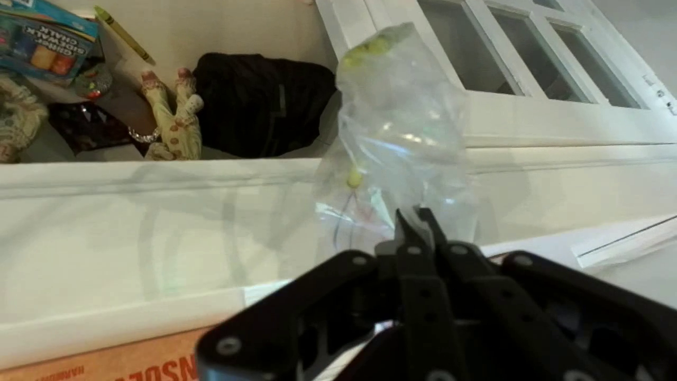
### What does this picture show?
A gripper is at a see-through plastic bag in front of white furniture, with a chalk box, a dark cloth-like item and other small items on a surface behind.

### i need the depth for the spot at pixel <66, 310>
7.0 inches

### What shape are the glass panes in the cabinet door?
The panes are four-sided, like rectangles.

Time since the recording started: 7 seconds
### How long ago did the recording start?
7 seconds

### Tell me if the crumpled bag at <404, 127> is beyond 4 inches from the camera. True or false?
true

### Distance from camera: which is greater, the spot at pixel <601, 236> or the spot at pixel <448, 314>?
the spot at pixel <601, 236>

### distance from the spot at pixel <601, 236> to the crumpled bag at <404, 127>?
13.2 inches

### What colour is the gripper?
Black

